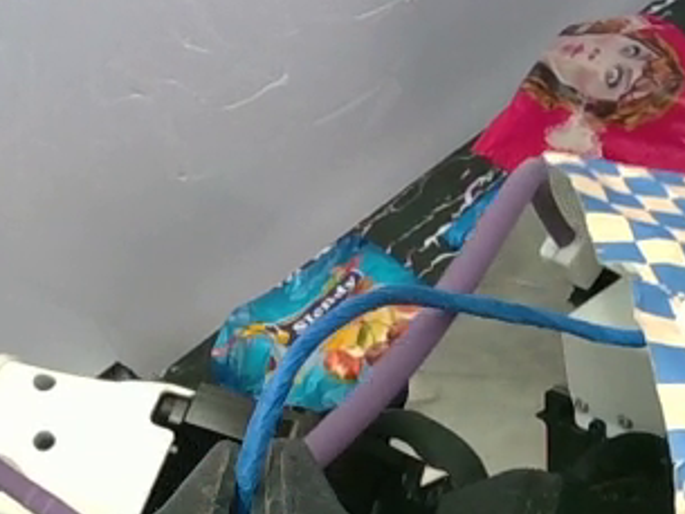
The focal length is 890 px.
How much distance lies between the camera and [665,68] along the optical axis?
0.59m

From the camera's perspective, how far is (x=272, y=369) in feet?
2.06

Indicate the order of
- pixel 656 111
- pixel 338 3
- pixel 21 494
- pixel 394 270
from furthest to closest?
1. pixel 338 3
2. pixel 394 270
3. pixel 656 111
4. pixel 21 494

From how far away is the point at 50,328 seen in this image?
2.622 ft

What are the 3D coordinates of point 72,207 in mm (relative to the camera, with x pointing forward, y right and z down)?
(745, -228, -41)

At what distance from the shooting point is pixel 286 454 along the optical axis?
13.4cm

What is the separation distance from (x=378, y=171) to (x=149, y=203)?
0.21 meters

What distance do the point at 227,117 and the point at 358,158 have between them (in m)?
0.13

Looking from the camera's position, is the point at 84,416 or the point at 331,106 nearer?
the point at 84,416

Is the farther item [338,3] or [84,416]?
[338,3]

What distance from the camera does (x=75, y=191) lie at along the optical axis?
739 mm

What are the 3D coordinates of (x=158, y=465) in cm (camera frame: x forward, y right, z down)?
(25.9, -5.5, 6.3)

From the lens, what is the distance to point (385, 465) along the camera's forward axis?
271mm

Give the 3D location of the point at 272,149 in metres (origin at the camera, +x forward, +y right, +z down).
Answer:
(0.778, -0.061, -0.092)

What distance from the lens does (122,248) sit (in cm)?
78.0

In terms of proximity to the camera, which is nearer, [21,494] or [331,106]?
[21,494]

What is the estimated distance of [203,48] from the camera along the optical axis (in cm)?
71.3

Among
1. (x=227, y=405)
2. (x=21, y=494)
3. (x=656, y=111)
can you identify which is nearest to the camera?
(x=21, y=494)

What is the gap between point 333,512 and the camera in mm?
106

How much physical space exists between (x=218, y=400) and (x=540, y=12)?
616 mm

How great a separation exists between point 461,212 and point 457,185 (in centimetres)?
3.5

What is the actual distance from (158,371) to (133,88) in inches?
11.35

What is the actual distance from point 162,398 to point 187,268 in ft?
1.80
